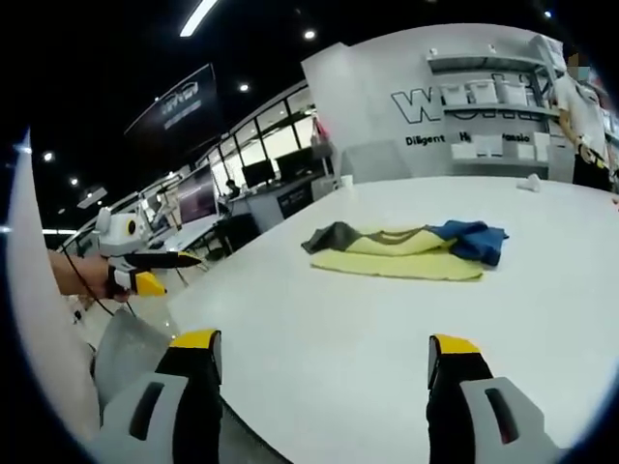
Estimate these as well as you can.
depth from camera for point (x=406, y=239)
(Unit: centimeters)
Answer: Approximately 42.8 cm
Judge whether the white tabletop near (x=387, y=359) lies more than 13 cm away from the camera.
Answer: Yes
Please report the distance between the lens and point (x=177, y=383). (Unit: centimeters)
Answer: Approximately 5.0 cm
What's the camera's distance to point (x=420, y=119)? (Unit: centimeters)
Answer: Approximately 202.7 cm
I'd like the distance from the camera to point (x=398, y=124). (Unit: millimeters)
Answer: Approximately 2211 mm
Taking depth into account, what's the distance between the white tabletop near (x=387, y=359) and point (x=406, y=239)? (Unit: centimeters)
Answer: Approximately 28.2 cm
